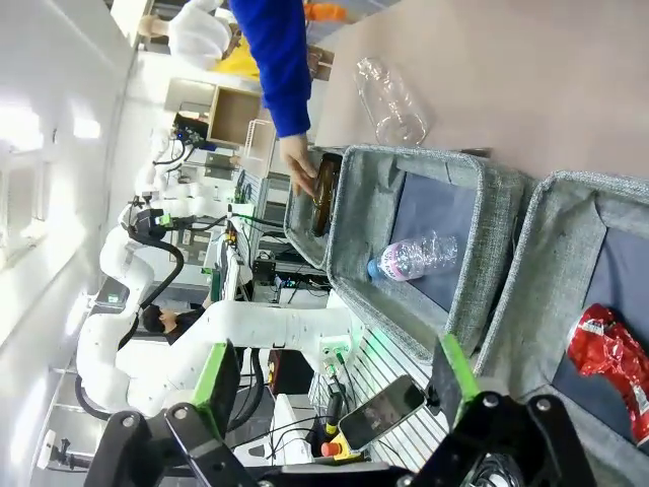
- how much further back is the spot at column 550, row 373 compared to the spot at column 614, row 139
Report lengths in meters.
- 0.042 m
- how much further back is the spot at column 140, row 204 compared to the spot at column 430, row 358
Report lengths in meters.
- 0.587 m
- how much further back is the spot at column 248, row 162 compared to the spot at column 434, row 283
Report lengths in meters.
- 1.929 m
- What's the camera's distance to the spot at column 70, row 102, in meters?
- 2.788 m
